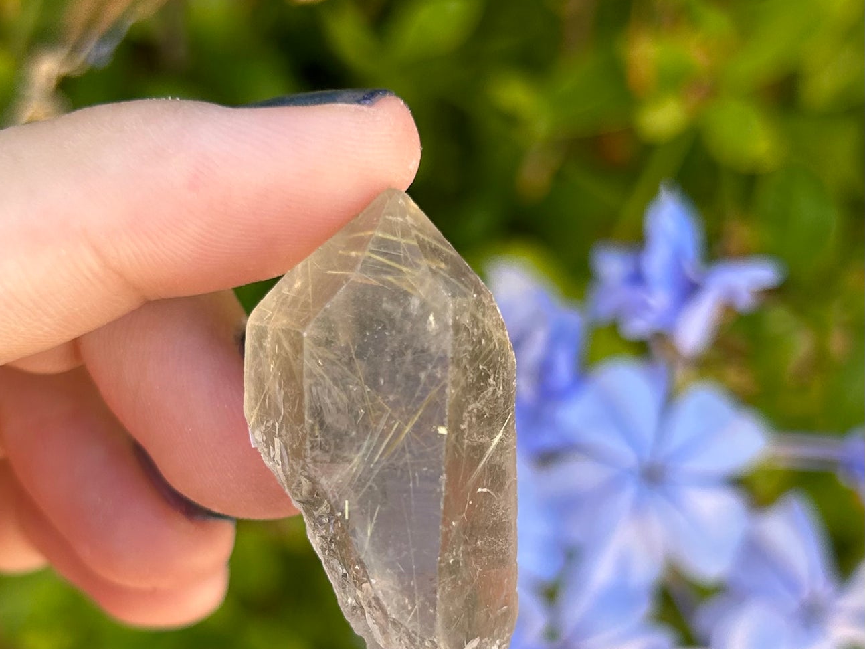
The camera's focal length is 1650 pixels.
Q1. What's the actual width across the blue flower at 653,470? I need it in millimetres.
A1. About 25 millimetres

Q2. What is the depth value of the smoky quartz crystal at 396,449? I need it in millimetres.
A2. About 149 millimetres

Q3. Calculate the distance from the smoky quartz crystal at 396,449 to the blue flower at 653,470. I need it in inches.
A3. About 1.8 inches

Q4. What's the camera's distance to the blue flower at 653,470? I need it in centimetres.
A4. About 18.3 centimetres

